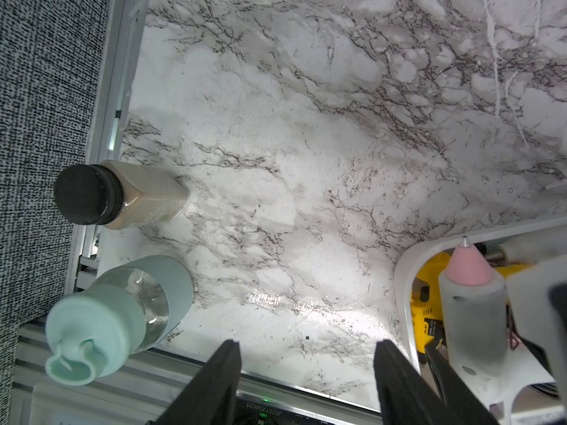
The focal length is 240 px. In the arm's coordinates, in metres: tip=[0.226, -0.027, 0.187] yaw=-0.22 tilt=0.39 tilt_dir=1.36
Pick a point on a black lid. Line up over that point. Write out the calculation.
Black lid: pixel (88, 188)
Where the gripper would land: (303, 250)
Error right in the picture ≈ -0.154 m
Error up in the picture ≈ 0.064 m
Picture right, in the arm's axes = (cos(yaw), sin(yaw)) = (cos(-0.22), sin(-0.22)) = (0.976, -0.218)
Picture up, in the arm's axes = (-sin(yaw), cos(yaw)) = (0.218, 0.976)
Move = error right × picture right + error up × picture up = -0.154 × (0.976, -0.218) + 0.064 × (0.218, 0.976) = (-0.136, 0.096) m
Target = tip + move = (0.226, -0.027) + (-0.136, 0.096) = (0.090, 0.069) m
Length of the move = √((-0.136)² + 0.096²) = 0.166 m
Lined up already (within 0.02 m)? 0.166 ≥ 0.02, so no
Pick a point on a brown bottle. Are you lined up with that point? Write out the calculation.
Brown bottle: pixel (119, 195)
Where the gripper would land: (303, 250)
Error right in the picture ≈ -0.139 m
Error up in the picture ≈ 0.059 m
Picture right, in the arm's axes = (cos(yaw), sin(yaw)) = (cos(-0.22), sin(-0.22)) = (0.976, -0.218)
Picture up, in the arm's axes = (-sin(yaw), cos(yaw)) = (0.218, 0.976)
Move = error right × picture right + error up × picture up = -0.139 × (0.976, -0.218) + 0.059 × (0.218, 0.976) = (-0.123, 0.088) m
Target = tip + move = (0.226, -0.027) + (-0.123, 0.088) = (0.103, 0.061) m
Length of the move = √((-0.123)² + 0.088²) = 0.151 m
Lined up (within 0.02 m)? 0.151 ≥ 0.02, so no
